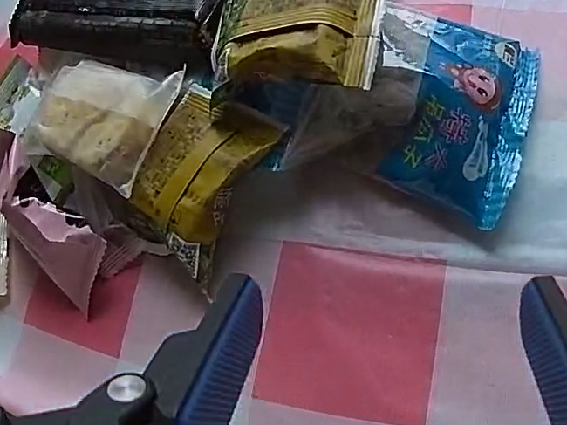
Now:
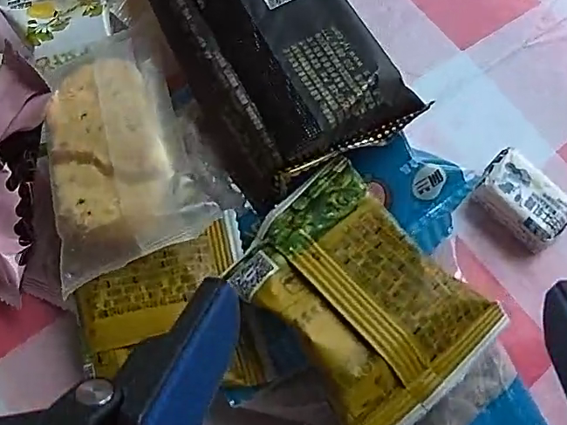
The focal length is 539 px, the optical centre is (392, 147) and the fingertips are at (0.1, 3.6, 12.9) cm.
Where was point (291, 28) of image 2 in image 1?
out of view
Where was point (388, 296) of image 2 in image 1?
[298, 1]
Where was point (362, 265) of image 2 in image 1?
[272, 5]
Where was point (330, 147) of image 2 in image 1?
out of view
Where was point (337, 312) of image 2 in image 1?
[276, 30]
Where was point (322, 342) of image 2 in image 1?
[279, 45]
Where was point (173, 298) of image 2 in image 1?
[192, 144]
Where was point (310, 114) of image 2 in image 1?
out of view
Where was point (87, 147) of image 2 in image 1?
[81, 122]
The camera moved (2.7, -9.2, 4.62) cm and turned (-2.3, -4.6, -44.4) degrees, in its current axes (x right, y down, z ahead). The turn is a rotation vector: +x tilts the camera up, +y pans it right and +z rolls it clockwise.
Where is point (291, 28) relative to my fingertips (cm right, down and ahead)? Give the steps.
Same point in image 1: out of view, so can't triangulate
Depth by eye: about 16.4 cm
Right of the camera = (x - centre x) * depth / focal length = (291 - 392) * 16.4 / 539 = -3.1 cm
Down from the camera = (y - centre y) * depth / focal length = (28 - 147) * 16.4 / 539 = -3.6 cm
From the fingertips = (right, down, depth) - fingertips = (-3.1, -3.6, 16.4) - (0.1, 3.6, 12.9) = (-3.2, -7.2, 3.5) cm
Between the fingers? no
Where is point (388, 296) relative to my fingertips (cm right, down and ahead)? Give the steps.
Same point in image 1: (298, 1)
Lens distortion: small
With the camera's turn undone = (298, 1) rotated by (2.3, 4.6, 44.4) degrees = (475, -29)
Shift in y = -29 - 296 = -325 px
Pixels from centre = -29 - 147 = -176 px
Depth = (focal length * move down - pixels from centre * move ahead) / shift = (539 * (-9.2) - (-176) * 4.62) / (-325) = (-4958.8 - (-813.12)) / (-325) = -4145.68 / (-325) = 12.8 cm
Right of the camera = (x - centre x) * depth / focal length = (388 - 392) * 12.8 / 539 = -0.1 cm
Down from the camera = (y - centre y) * depth / focal length = (296 - 147) * 12.8 / 539 = 3.5 cm
From the fingertips = (right, down, depth) - fingertips = (-0.1, 3.5, 12.8) - (0.1, 3.6, 12.9) = (-0.2, -0.1, -0.1) cm
Between the fingers? yes
